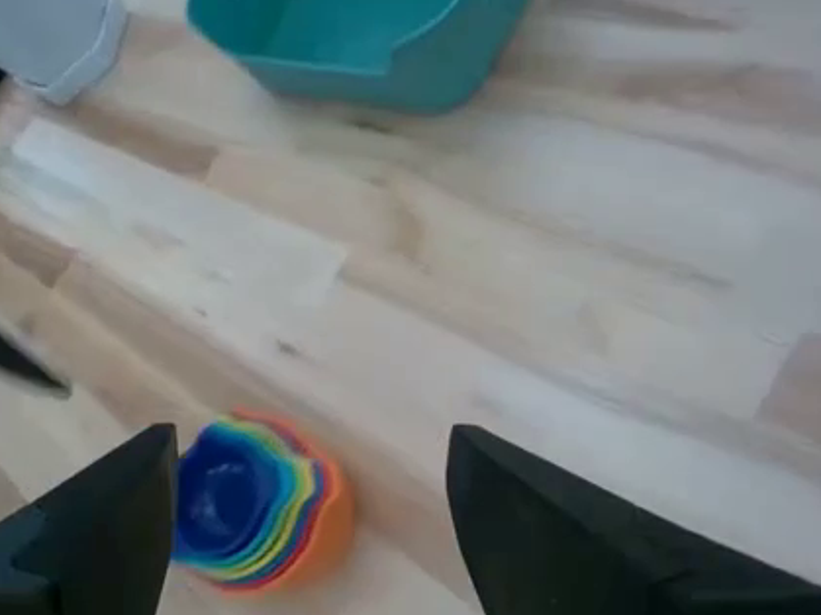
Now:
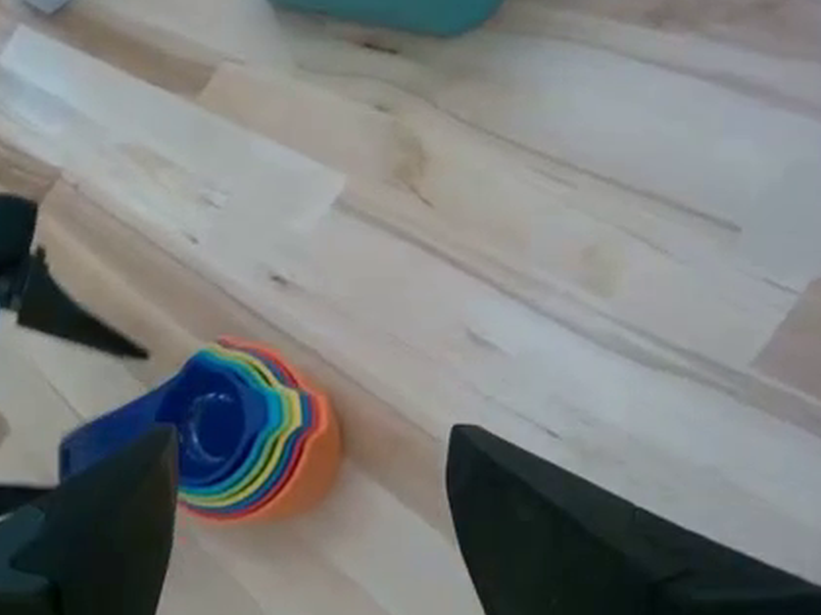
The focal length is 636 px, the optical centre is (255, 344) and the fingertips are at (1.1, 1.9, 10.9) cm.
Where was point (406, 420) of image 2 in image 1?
[420, 486]
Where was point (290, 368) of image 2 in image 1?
[301, 438]
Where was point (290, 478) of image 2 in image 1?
[305, 547]
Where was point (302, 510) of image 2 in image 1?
[318, 578]
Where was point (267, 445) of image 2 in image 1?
[281, 515]
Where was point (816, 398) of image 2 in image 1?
out of view
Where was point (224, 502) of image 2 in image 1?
[240, 573]
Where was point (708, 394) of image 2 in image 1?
[715, 449]
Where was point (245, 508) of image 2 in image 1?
[262, 578]
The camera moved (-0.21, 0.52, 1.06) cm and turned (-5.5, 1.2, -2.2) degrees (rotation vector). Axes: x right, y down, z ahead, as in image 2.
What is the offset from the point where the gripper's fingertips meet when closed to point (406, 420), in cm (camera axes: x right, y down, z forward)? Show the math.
In image 1: (420, 486)
Lens distortion: small
With the camera's turn undone = (420, 486) rotated by (5.5, -1.2, 2.2) degrees = (399, 428)
Shift in y = 428 - 420 = 8 px, too small to triangulate
Depth by eye ≈ 31.8 cm
Right of the camera = (x - centre x) × depth / focal length = (406 - 255) × 31.8 / 636 = 7.6 cm
Down from the camera = (y - centre y) × depth / focal length = (420 - 344) × 31.8 / 636 = 3.8 cm
Offset = (right, down, depth) - fingertips = (7.6, 3.8, 31.8) - (1.1, 1.9, 10.9) = (6.5, 1.9, 20.9) cm
If I closed now, would that point be between the fingertips? no
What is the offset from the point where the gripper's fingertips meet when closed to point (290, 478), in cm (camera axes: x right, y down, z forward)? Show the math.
In image 1: (305, 547)
Lens distortion: small
With the camera's turn undone = (305, 547) rotated by (5.5, -1.2, 2.2) degrees = (284, 483)
Shift in x = 284 - 290 = -6 px, too small to triangulate
Depth by eye ≈ 28.4 cm
Right of the camera = (x - centre x) × depth / focal length = (290 - 255) × 28.4 / 636 = 1.6 cm
Down from the camera = (y - centre y) × depth / focal length = (478 - 344) × 28.4 / 636 = 6.0 cm
Offset = (right, down, depth) - fingertips = (1.6, 6.0, 28.4) - (1.1, 1.9, 10.9) = (0.5, 4.1, 17.5) cm
If I closed now, would that point be between the fingertips? no
